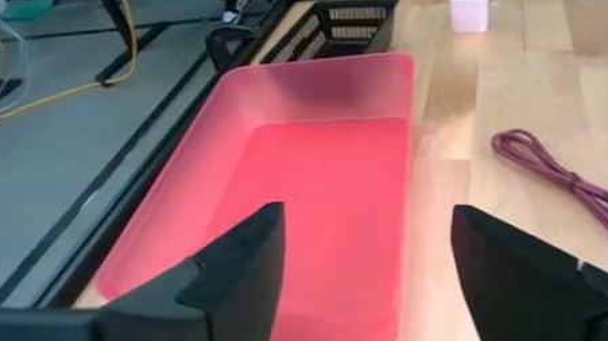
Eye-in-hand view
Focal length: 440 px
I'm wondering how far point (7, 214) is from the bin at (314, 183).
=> Estimated: 1967 mm.
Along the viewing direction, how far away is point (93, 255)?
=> Estimated at 365 mm.
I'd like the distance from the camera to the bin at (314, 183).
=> Around 387 mm.
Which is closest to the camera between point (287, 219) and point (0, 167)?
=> Looks like point (287, 219).
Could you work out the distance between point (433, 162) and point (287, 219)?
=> Around 133 mm, point to point.
